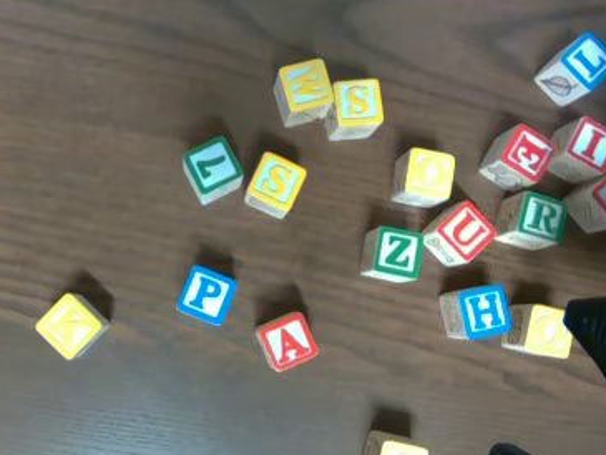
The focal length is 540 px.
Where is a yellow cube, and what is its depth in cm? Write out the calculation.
Pixel: (276, 183)
Edge pixels: (263, 209), (287, 160)
Size in pixels = √((287 - 263)² + (209 - 160)²) = 55 px
Physical size ≈ 3.4 cm
Depth = focal length × physical size / size in pixels = 540 × 3.4 / 55 = 33.4 cm
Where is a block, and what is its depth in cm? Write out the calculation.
Pixel: (578, 68)
Edge pixels: (559, 53), (595, 88)
Size in pixels = √((595 - 559)² + (88 - 53)²) = 50 px
Physical size ≈ 3.3 cm
Depth = focal length × physical size / size in pixels = 540 × 3.3 / 50 = 35.6 cm
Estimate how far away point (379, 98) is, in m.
0.348
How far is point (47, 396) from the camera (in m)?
0.358
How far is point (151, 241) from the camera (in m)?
0.367
